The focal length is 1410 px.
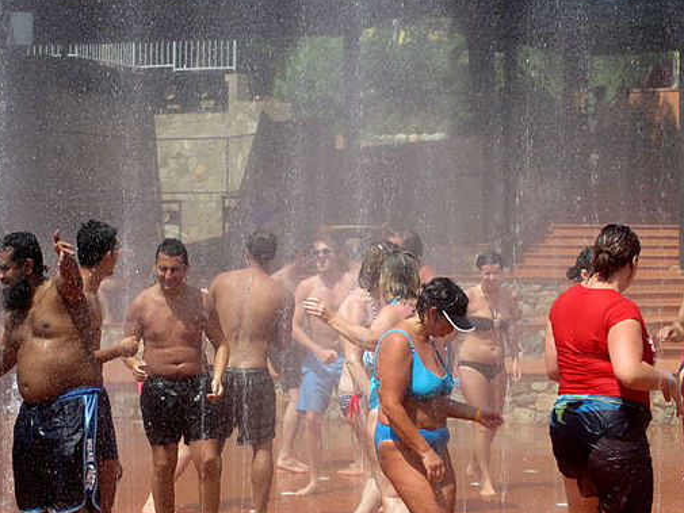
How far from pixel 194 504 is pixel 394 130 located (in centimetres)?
2630

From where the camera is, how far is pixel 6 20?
1994 cm

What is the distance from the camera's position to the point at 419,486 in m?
6.06

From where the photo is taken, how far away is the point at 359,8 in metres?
23.5

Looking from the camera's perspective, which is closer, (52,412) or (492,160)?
(52,412)

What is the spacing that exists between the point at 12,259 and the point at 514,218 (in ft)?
55.9

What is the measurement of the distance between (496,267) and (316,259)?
1.73 m

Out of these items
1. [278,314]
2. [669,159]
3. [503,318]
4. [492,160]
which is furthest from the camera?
[669,159]

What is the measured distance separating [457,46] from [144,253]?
555 inches

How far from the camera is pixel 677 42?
23.4m

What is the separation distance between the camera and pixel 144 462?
11.5 m

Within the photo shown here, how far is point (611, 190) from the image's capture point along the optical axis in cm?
2725

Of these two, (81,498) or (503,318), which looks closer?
(81,498)

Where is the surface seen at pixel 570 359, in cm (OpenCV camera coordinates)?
(89, 40, 556)

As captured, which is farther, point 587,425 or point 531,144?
point 531,144

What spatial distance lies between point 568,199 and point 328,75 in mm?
13979

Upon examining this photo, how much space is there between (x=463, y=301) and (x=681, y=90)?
17.0 meters

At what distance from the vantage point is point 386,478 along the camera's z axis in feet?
21.8

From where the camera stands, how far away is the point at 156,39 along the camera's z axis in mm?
24595

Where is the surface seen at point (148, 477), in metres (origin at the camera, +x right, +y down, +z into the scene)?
(-1.48, 1.69, 10.74)

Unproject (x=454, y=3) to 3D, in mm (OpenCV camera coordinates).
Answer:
(1837, -4153, 23347)

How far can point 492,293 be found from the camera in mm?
10446

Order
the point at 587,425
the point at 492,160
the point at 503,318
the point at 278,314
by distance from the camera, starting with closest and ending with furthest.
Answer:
the point at 587,425, the point at 278,314, the point at 503,318, the point at 492,160
